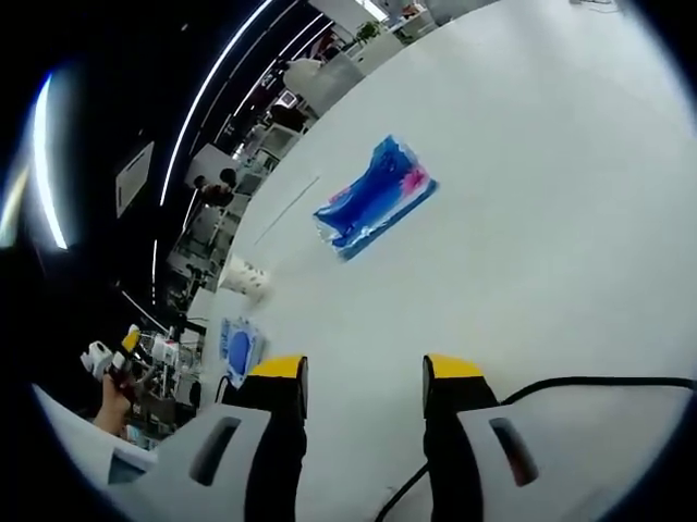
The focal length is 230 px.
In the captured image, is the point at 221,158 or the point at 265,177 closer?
the point at 265,177

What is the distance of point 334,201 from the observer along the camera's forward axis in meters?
0.276

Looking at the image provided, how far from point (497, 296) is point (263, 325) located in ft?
1.113

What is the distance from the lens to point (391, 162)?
0.224 m

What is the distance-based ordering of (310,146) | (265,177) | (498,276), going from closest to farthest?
(498,276), (310,146), (265,177)

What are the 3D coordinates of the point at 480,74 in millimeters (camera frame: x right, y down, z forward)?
(177, -262, 221)

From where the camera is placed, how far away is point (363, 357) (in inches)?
6.86

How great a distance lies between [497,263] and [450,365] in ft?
0.264

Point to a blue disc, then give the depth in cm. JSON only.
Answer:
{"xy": [234, 348], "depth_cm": 36.4}

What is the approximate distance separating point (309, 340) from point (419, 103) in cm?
37.3

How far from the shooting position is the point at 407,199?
214 millimetres

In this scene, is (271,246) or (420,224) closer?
(420,224)

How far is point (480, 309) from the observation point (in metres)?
0.125

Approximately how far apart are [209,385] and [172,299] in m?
5.639

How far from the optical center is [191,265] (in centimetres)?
452.4

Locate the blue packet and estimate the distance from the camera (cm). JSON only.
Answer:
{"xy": [376, 196], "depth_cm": 24.3}

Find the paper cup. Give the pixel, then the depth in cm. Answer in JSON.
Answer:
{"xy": [245, 275], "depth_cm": 35.8}

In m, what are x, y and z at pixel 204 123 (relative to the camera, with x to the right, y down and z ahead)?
(-3.918, -3.303, 4.115)

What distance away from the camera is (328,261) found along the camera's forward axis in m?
0.277

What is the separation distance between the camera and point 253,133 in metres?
3.002

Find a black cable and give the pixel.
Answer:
(588, 383)
